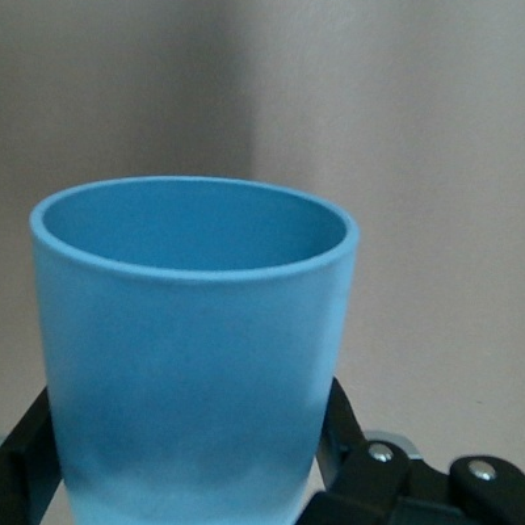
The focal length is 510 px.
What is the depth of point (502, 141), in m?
0.24
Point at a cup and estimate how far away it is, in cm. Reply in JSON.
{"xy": [193, 293], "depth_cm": 9.3}
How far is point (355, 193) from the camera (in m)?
0.23
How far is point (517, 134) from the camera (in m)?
0.24
